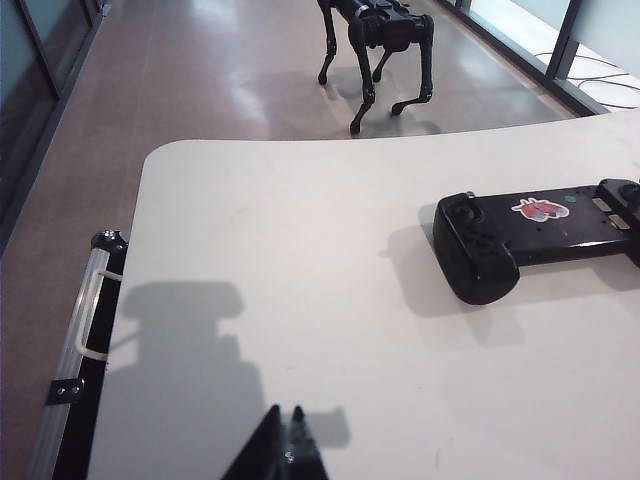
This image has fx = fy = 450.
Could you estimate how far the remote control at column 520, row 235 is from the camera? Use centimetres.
About 39.4 centimetres.
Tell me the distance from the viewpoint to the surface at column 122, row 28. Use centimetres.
About 276.1 centimetres.
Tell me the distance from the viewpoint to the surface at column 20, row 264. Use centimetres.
About 134.5 centimetres.
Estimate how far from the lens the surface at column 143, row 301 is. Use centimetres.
About 36.6 centimetres.
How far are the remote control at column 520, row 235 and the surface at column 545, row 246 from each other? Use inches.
About 0.8 inches.
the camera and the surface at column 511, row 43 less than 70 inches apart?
No.
